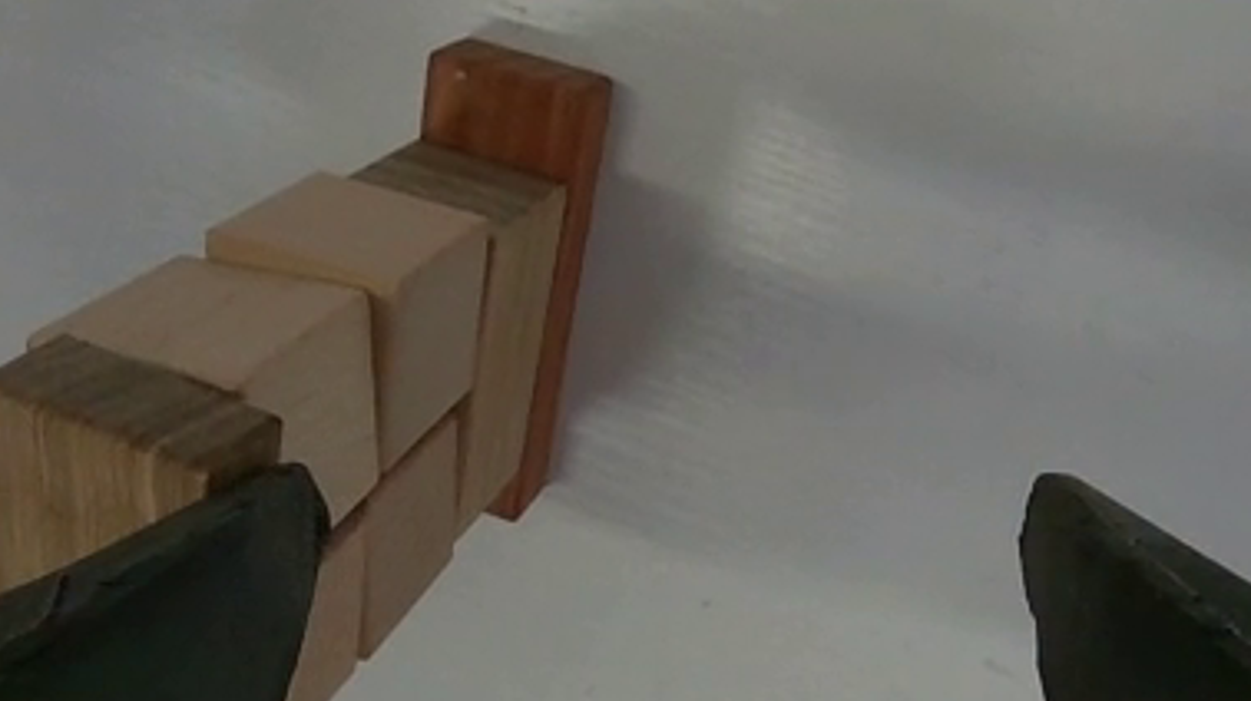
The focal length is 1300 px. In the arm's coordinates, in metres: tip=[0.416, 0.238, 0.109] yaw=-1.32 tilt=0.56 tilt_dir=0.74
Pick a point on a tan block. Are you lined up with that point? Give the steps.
Tan block: pixel (408, 249)
Going straight down, the gripper lands at: (839, 254)
Error right in the image: about -0.048 m
Error up in the image: about 0.017 m
Image right, in the arm's axes = (cos(yaw), sin(yaw)) = (cos(-1.32), sin(-1.32)) = (0.248, -0.969)
Image up, in the arm's axes = (-sin(yaw), cos(yaw)) = (0.969, 0.248)
Move = error right * image right + error up * image up = -0.048 * (0.248, -0.969) + 0.017 * (0.969, 0.248) = (0.005, 0.051) m
Target = tip + move = (0.416, 0.238) + (0.005, 0.051) = (0.421, 0.289) m
Length of the move = sqrt(0.005^2 + 0.051^2) = 0.051 m
Lined up (within 0.02 m)? 0.051 >= 0.02, so no
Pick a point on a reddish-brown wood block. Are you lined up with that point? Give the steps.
Reddish-brown wood block: pixel (527, 114)
Going straight down, the gripper lands at: (839, 254)
Error right in the image: about -0.052 m
Error up in the image: about 0.026 m
Image right, in the arm's axes = (cos(yaw), sin(yaw)) = (cos(-1.32), sin(-1.32)) = (0.248, -0.969)
Image up, in the arm's axes = (-sin(yaw), cos(yaw)) = (0.969, 0.248)
Move = error right * image right + error up * image up = -0.052 * (0.248, -0.969) + 0.026 * (0.969, 0.248) = (0.012, 0.057) m
Target = tip + move = (0.416, 0.238) + (0.012, 0.057) = (0.428, 0.295) m
Length of the move = sqrt(0.012^2 + 0.057^2) = 0.058 m
Lined up (within 0.02 m)? 0.058 >= 0.02, so no
